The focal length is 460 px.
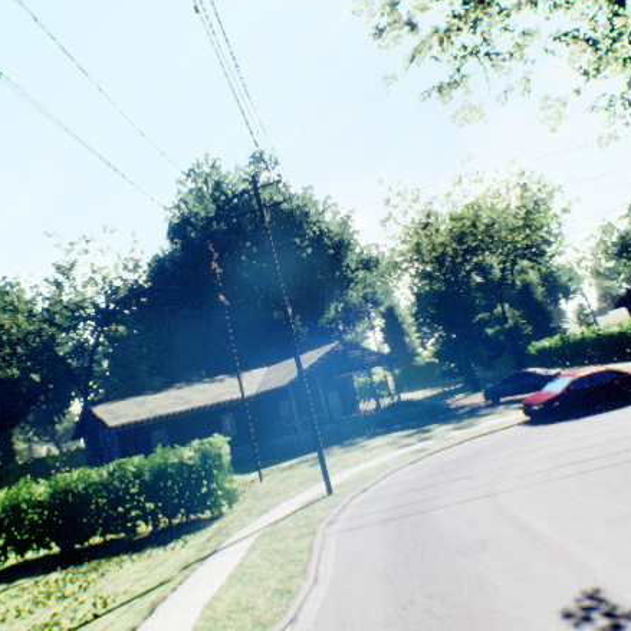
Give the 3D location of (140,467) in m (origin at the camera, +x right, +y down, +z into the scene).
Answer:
(-6.47, 5.59, 16.65)

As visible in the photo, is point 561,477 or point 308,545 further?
point 561,477

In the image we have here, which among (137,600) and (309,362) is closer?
(137,600)

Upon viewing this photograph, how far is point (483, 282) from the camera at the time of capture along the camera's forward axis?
70221 mm

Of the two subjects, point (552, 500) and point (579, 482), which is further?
point (579, 482)

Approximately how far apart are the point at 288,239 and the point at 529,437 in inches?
1551

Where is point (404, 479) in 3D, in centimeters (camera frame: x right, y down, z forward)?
(294, 550, 1565)

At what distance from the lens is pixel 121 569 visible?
12.8m

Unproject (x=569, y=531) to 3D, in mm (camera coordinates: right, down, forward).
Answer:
(4568, 3898, 8596)

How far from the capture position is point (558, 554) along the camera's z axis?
780 cm

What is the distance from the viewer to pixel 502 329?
57.2m

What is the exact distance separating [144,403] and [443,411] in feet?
65.3

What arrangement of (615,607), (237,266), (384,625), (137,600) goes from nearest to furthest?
1. (615,607)
2. (384,625)
3. (137,600)
4. (237,266)

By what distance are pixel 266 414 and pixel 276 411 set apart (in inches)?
36.8

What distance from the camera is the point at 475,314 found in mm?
58042

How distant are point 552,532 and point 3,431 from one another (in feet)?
241

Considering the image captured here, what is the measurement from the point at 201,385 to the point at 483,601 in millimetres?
31145

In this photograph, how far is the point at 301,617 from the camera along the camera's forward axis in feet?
24.9

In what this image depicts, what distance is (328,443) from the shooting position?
31.3 metres

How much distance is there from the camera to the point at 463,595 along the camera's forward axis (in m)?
7.13

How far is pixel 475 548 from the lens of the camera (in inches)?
346

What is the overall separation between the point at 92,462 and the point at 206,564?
89.5ft

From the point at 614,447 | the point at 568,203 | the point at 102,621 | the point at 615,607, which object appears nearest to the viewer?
the point at 615,607
